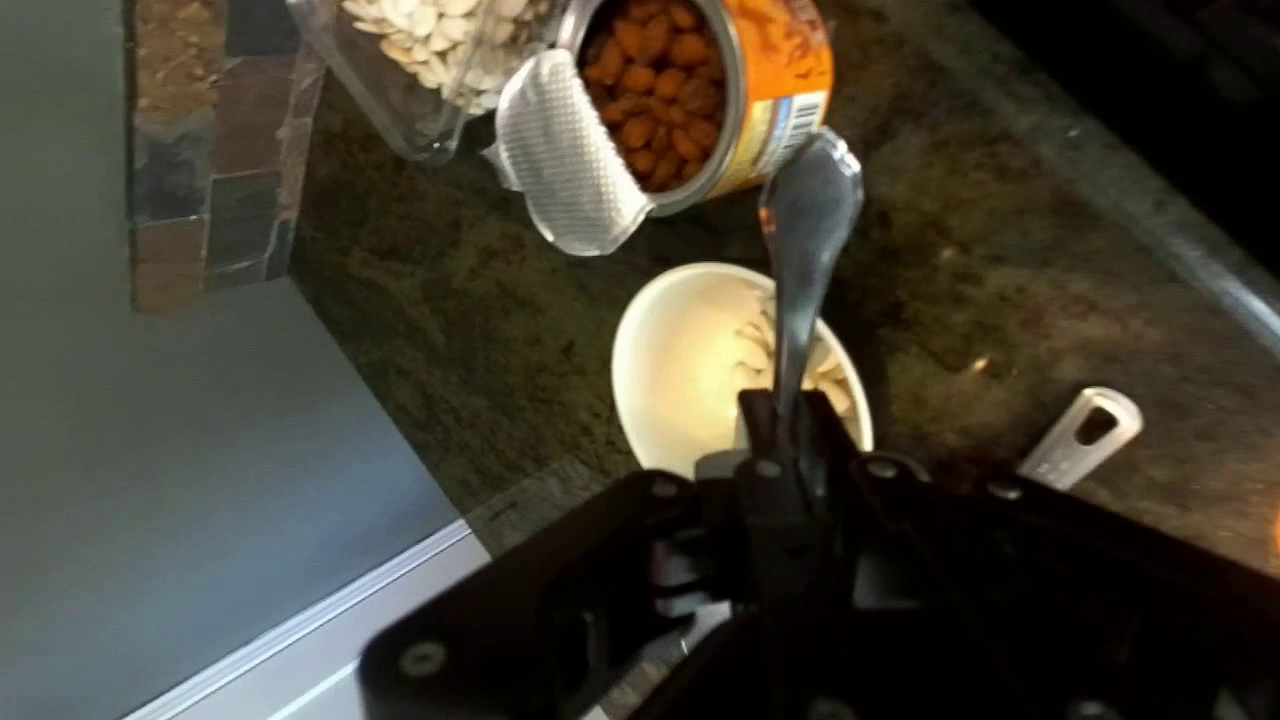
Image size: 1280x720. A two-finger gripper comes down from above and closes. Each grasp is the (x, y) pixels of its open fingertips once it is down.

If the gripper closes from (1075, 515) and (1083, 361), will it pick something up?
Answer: No

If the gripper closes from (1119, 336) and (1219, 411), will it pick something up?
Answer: No

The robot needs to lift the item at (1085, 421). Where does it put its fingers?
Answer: [[1031, 397], [1146, 475]]

